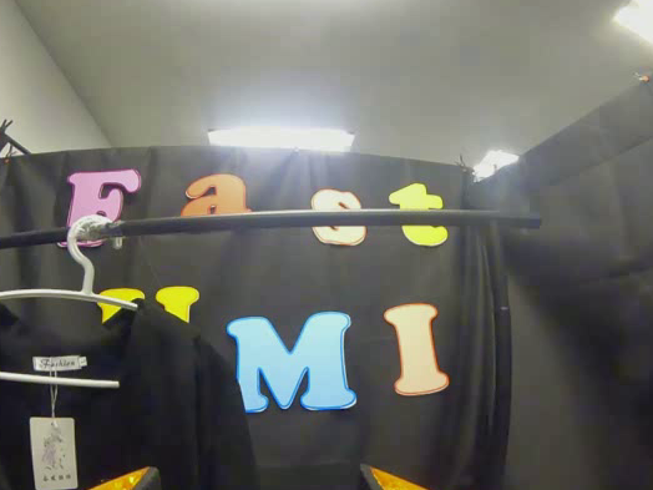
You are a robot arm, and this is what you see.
**I need to know: is the spot at (588, 251) nearer the camera than the jacket at (186, 433) is?**
no

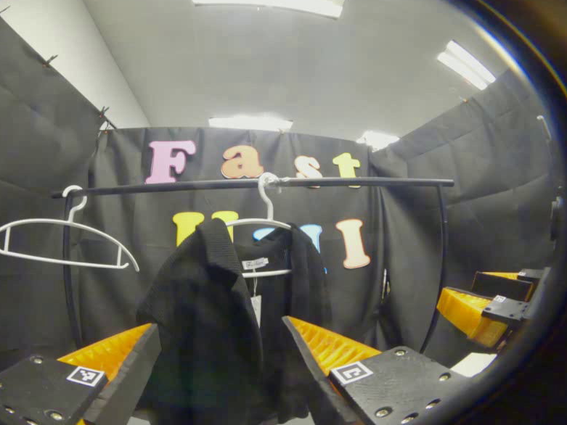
**I need to know: is the black jacket at (202, 320) nearer the camera than the black rail at (347, 181) is?**
yes

